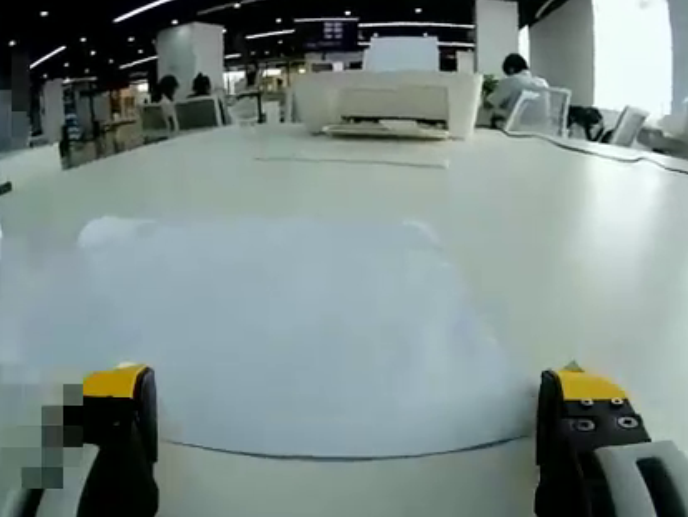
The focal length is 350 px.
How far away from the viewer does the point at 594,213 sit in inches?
10.90

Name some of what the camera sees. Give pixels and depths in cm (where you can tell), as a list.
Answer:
- white printer (386, 103): 72.3 cm
- tabletop (680, 245)
- sheet (298, 326): 15.2 cm

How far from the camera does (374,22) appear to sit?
500.0 centimetres

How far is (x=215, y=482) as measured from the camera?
8.2 centimetres

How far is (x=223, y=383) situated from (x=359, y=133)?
66.6 cm

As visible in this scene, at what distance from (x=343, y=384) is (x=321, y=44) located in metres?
3.36

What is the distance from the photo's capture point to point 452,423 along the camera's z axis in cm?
10.4

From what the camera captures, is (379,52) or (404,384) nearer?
(404,384)

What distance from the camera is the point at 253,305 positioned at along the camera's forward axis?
168 mm

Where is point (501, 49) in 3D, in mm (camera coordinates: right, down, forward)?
(2460, -3169, 4292)

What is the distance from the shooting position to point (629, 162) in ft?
1.80

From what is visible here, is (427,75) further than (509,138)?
No

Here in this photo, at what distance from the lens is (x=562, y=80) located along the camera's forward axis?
3.98m

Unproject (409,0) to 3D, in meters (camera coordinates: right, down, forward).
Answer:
(1.109, -4.251, 4.587)

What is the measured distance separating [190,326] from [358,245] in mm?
122

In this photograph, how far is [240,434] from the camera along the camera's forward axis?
0.10 m

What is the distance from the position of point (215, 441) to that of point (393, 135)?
0.72 meters

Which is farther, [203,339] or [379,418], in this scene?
[203,339]
